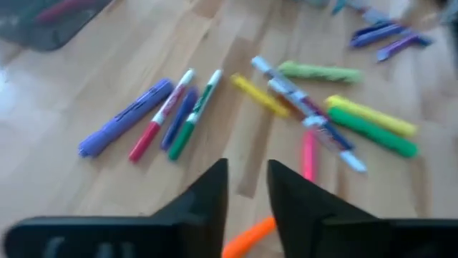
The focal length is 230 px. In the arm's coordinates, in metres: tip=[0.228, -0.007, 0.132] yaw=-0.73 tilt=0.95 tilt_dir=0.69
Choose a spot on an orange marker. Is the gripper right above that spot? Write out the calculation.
Orange marker: at (247, 238)
Going straight down, the gripper lands at: (212, 228)
Offset right in the image ≈ 0.031 m
Offset up in the image ≈ -0.008 m
Image right, in the arm's axes = (cos(yaw), sin(yaw)) = (cos(-0.73), sin(-0.73)) = (0.745, -0.667)
Image up, in the arm's axes = (-sin(yaw), cos(yaw)) = (0.667, 0.745)
Move = offset right × image right + offset up × image up = 0.031 × (0.745, -0.667) + (-0.008) × (0.667, 0.745) = (0.018, -0.027) m
Target = tip + move = (0.228, -0.007) + (0.018, -0.027) = (0.246, -0.034) m
Distance to move = √(0.018² + (-0.027)²) = 0.032 m
Lined up (within 0.02 m)? 0.032 ≥ 0.02, so no
